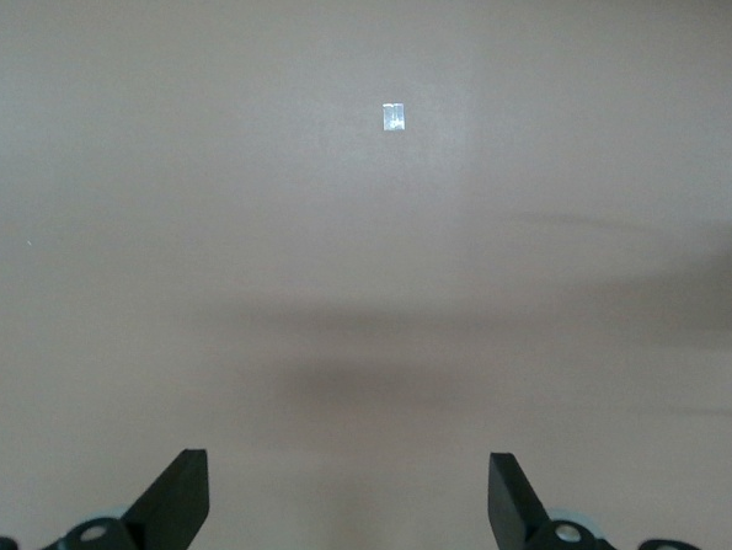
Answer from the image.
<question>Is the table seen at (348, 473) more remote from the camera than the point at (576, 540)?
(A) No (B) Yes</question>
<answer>B</answer>
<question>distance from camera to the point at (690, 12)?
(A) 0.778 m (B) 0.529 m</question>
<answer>B</answer>
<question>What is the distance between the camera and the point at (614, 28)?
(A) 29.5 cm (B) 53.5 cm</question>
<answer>B</answer>
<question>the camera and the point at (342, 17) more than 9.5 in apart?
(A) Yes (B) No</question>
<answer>A</answer>
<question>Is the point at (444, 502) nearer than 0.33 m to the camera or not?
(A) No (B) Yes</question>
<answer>A</answer>
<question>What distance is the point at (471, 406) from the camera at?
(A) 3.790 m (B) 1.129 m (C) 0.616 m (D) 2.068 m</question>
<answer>C</answer>
